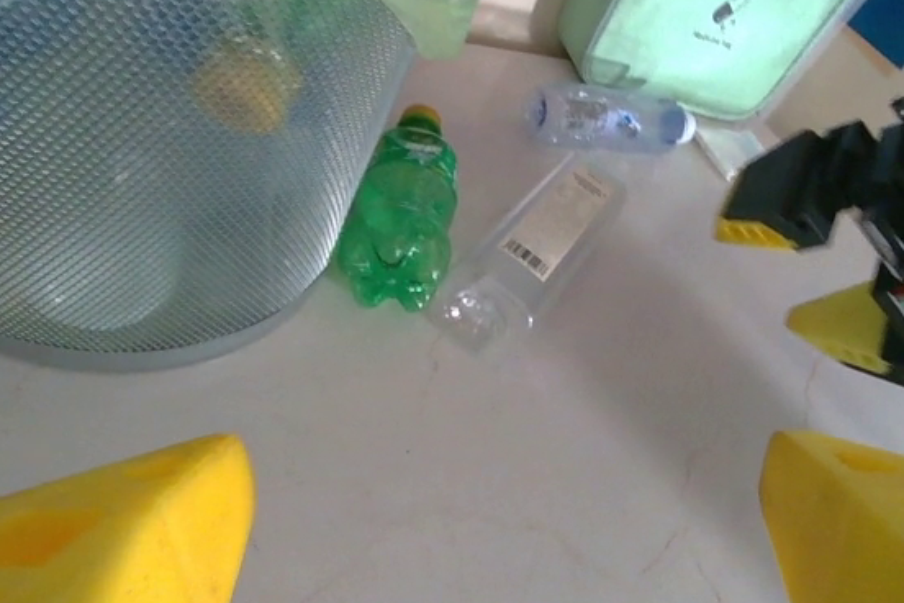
### Considering only the blue-capped bottle at (606, 118) and the green bottle at (400, 215), is the green bottle at (400, 215) in the foreground or the background?
the foreground

### Suppose a leash fixed at the camera lets a toy go as far as the green bottle at (400, 215) at most. Could the toy get to the blue-capped bottle at (606, 118)?
no

### To guide a person at the camera from the green bottle at (400, 215) to the blue-capped bottle at (606, 118), do I say go right or left?
right

### If this photo were rotated a full 360 degrees, would the green bottle at (400, 215) end up to the right or left of the blue-capped bottle at (606, 118)?
left

